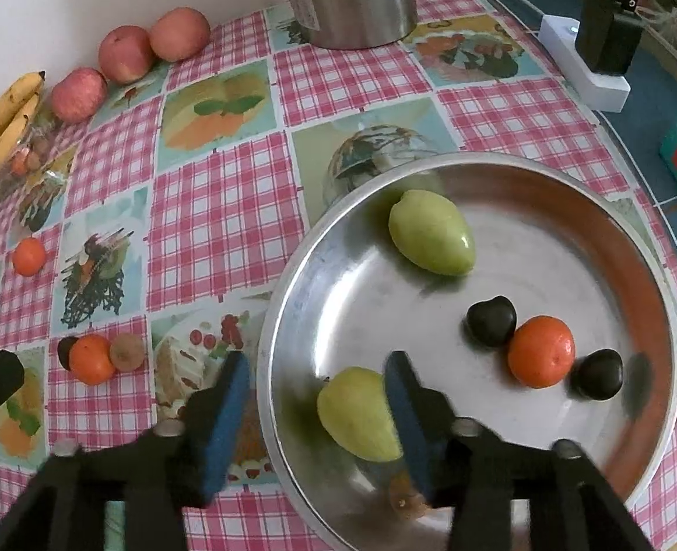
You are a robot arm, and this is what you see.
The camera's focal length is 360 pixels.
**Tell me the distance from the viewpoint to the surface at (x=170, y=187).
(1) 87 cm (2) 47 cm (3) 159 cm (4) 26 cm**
(4) 26 cm

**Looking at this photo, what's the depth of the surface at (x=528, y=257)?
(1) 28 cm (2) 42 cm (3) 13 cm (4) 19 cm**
(4) 19 cm

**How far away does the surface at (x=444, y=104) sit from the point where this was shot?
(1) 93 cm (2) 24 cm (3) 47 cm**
(2) 24 cm

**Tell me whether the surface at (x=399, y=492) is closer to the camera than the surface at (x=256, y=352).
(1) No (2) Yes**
(2) Yes

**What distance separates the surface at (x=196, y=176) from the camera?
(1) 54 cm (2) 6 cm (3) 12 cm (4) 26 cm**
(4) 26 cm

